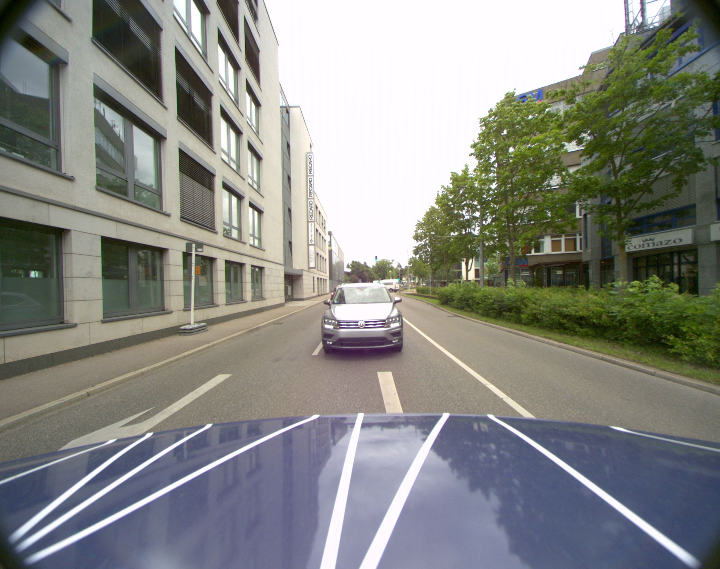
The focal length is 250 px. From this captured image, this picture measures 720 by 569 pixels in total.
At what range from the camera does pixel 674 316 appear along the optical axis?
4.63m

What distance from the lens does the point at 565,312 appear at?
273 inches

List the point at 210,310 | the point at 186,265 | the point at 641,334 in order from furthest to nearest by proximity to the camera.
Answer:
1. the point at 210,310
2. the point at 186,265
3. the point at 641,334

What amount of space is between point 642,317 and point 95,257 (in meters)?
11.6

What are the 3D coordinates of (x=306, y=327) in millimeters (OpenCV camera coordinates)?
(-2378, 1704, 10873)

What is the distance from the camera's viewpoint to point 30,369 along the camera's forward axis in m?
4.61

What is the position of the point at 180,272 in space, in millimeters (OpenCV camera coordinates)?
(-6142, -511, 8567)

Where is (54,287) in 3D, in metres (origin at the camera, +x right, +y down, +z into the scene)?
(-6.33, 0.00, 5.20)

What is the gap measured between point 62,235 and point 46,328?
1.89 m

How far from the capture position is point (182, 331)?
8090mm

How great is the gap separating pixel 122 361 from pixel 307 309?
13.4 metres

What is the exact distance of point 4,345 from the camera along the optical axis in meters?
4.29

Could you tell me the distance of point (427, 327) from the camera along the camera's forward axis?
10284mm

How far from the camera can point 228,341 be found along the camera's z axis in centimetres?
809

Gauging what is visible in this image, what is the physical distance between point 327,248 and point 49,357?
41437 millimetres

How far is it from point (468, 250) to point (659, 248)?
14901mm

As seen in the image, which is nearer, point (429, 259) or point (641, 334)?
point (641, 334)

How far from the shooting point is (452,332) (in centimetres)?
903

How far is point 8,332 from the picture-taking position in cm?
453

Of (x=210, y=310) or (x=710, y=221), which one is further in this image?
(x=710, y=221)

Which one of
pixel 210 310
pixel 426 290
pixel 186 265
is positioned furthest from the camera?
pixel 426 290

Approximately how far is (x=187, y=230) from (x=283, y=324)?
213 inches

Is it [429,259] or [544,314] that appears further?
[429,259]
